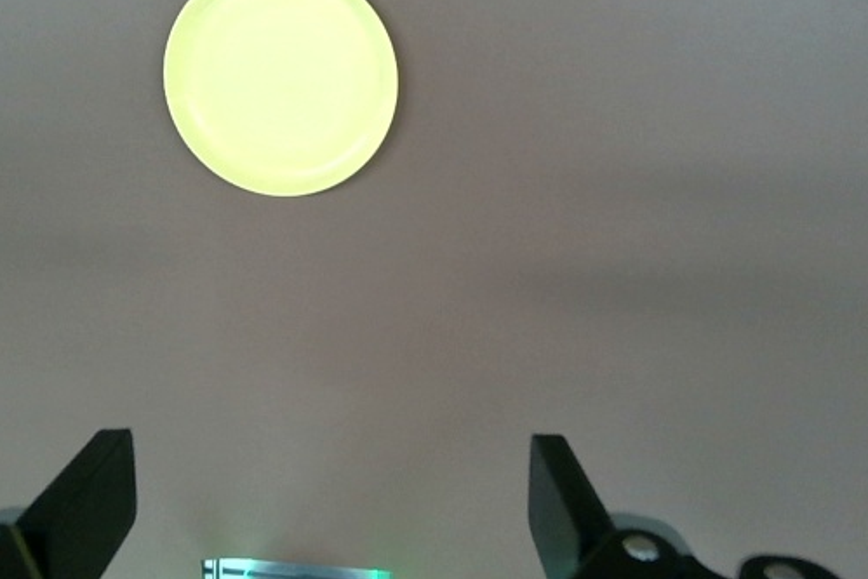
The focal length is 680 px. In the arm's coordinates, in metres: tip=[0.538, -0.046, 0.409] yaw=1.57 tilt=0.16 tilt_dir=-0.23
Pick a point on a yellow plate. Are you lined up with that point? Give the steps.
Yellow plate: at (280, 77)
Spot straight below the gripper: (382, 146)
Error right in the picture ≈ -0.082 m
Error up in the picture ≈ 0.058 m
Picture right, in the arm's axes = (cos(yaw), sin(yaw)) = (cos(1.57), sin(1.57)) = (0.001, 1.000)
Picture up, in the arm's axes = (-sin(yaw), cos(yaw)) = (-1.000, 0.001)
Move = error right × picture right + error up × picture up = -0.082 × (0.001, 1.000) + 0.058 × (-1.000, 0.001) = (-0.058, -0.082) m
Goal = tip + move = (0.538, -0.046) + (-0.058, -0.082) = (0.480, -0.128) m
Distance to move = √((-0.058)² + (-0.082)²) = 0.100 m
Lined up (within 0.02 m)? 0.100 ≥ 0.02, so no
